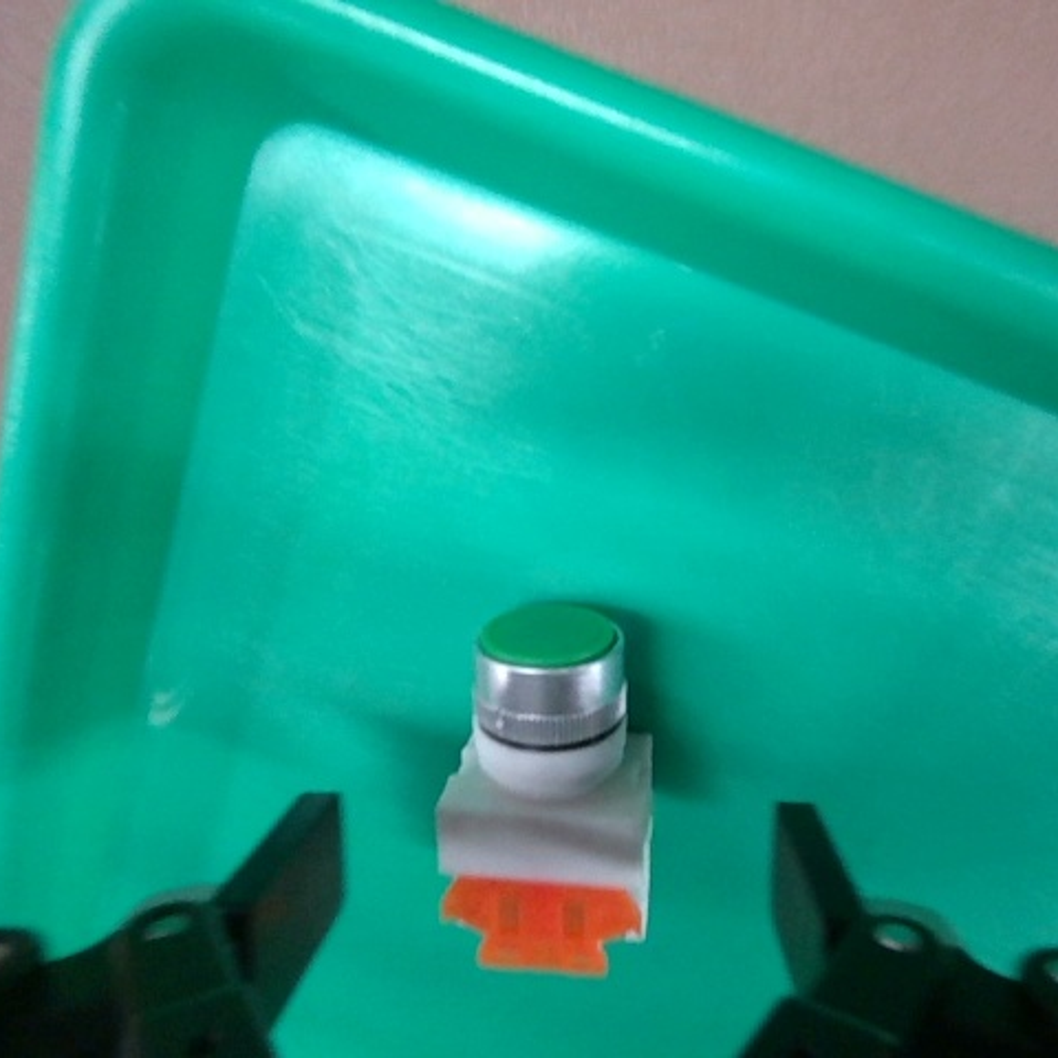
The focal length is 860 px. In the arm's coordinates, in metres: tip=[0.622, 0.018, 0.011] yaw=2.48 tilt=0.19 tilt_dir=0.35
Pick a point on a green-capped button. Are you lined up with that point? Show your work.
Green-capped button: at (545, 761)
Spot straight below the gripper: (557, 861)
Gap right in the picture ≈ 0.001 m
Gap up in the picture ≈ 0.028 m
Picture right, in the arm's axes = (cos(yaw), sin(yaw)) = (cos(2.48), sin(2.48)) = (-0.789, 0.614)
Picture up, in the arm's axes = (-sin(yaw), cos(yaw)) = (-0.614, -0.789)
Move = gap right * picture right + gap up * picture up = 0.001 * (-0.789, 0.614) + 0.028 * (-0.614, -0.789) = (-0.018, -0.021) m
Target = tip + move = (0.622, 0.018) + (-0.018, -0.021) = (0.604, -0.003) m
Distance to move = sqrt((-0.018)^2 + (-0.021)^2) = 0.028 m
Lined up (within 0.02 m)? 0.028 >= 0.02, so no
